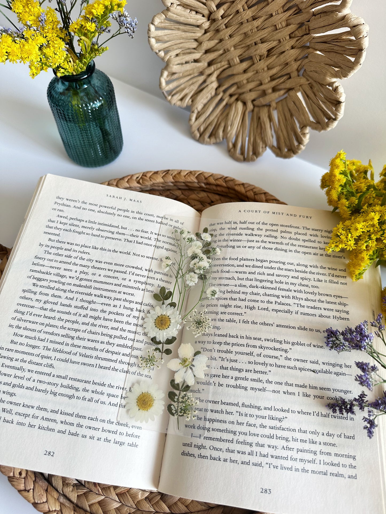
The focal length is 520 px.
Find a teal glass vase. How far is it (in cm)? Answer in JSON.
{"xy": [87, 116], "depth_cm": 41.6}
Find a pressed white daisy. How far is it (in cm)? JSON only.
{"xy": [188, 365], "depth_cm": 35.9}
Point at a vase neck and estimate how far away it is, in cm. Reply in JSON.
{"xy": [78, 77], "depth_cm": 38.5}
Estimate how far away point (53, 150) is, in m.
0.484
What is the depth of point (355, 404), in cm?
34.2
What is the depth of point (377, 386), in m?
0.349
